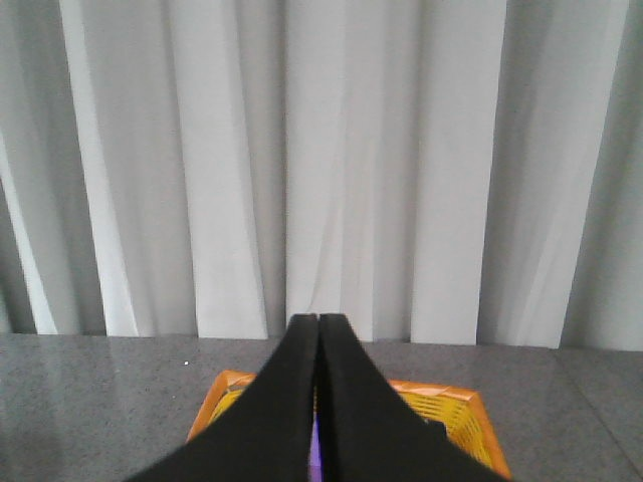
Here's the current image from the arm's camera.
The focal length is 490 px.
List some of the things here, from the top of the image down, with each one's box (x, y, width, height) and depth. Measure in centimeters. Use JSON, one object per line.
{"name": "white curtain", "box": [0, 0, 643, 349], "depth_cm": 63.0}
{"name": "yellow plastic crate", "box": [188, 371, 322, 108], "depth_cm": 53.8}

